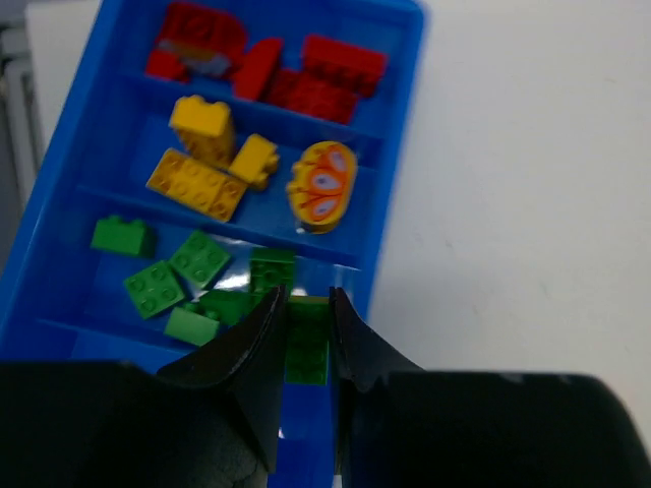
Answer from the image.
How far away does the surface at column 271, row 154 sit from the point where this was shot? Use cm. 28.7
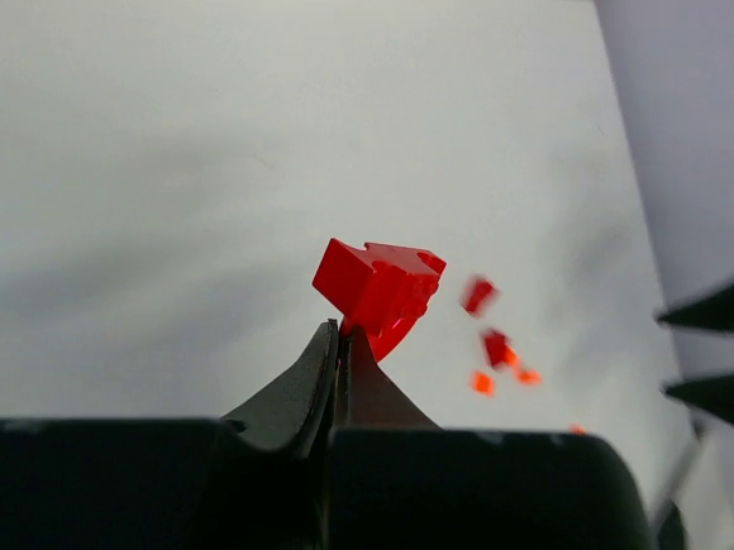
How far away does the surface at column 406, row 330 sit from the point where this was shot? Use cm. 16.8
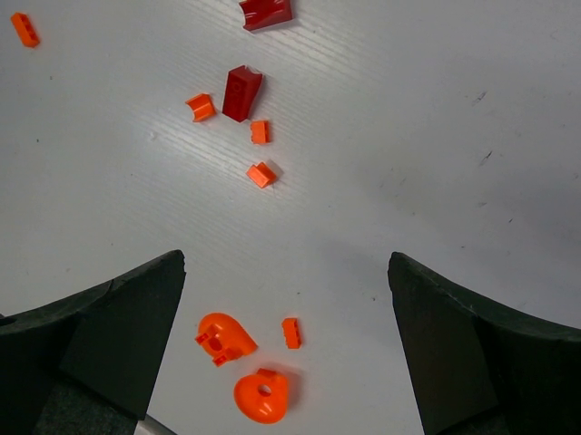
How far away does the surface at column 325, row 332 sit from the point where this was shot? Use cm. 28.3
